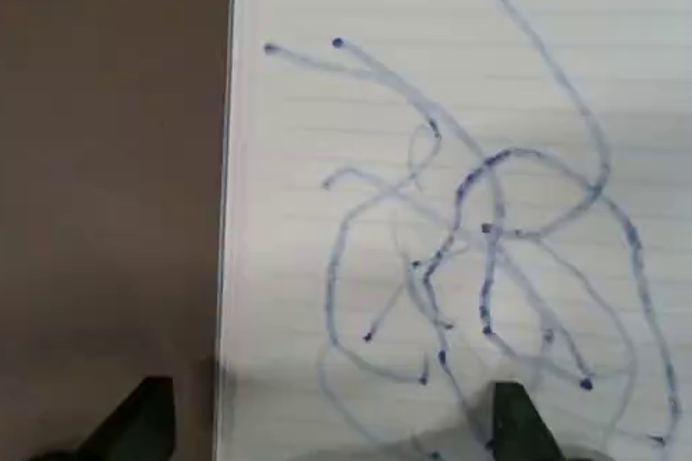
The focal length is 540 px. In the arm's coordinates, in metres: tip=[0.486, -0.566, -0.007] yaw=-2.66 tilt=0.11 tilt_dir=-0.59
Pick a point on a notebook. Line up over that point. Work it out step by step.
Notebook: pixel (511, 135)
Where the gripper would land: (336, 387)
Gap right in the picture ≈ 0.047 m
Gap up in the picture ≈ 0.070 m
Picture right, in the arm's axes = (cos(yaw), sin(yaw)) = (cos(-2.66), sin(-2.66)) = (-0.886, -0.463)
Picture up, in the arm's axes = (-sin(yaw), cos(yaw)) = (0.463, -0.886)
Move = gap right · picture right + gap up · picture up = 0.047 · (-0.886, -0.463) + 0.070 · (0.463, -0.886) = (-0.009, -0.084) m
New position = tip + move = (0.486, -0.566) + (-0.009, -0.084) = (0.477, -0.650) m
Distance to move = √((-0.009)² + (-0.084)²) = 0.084 m
Lined up already (within 0.02 m)? 0.084 ≥ 0.02, so no
